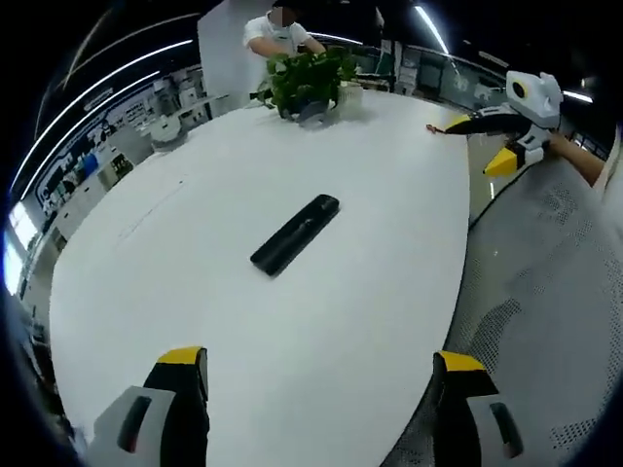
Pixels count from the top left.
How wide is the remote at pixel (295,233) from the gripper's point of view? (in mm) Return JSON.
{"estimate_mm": 40}

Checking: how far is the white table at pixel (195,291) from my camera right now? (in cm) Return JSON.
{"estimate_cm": 22.4}

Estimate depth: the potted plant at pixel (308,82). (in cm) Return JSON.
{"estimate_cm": 50.5}

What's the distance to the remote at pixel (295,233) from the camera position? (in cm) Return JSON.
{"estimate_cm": 25.8}

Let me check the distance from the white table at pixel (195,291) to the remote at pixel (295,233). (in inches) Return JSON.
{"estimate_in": 6.0}

